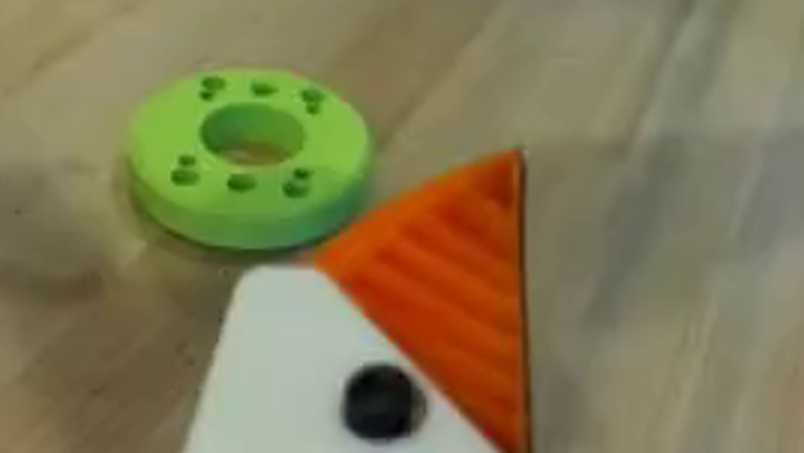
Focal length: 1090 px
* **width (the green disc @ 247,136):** 8.4cm
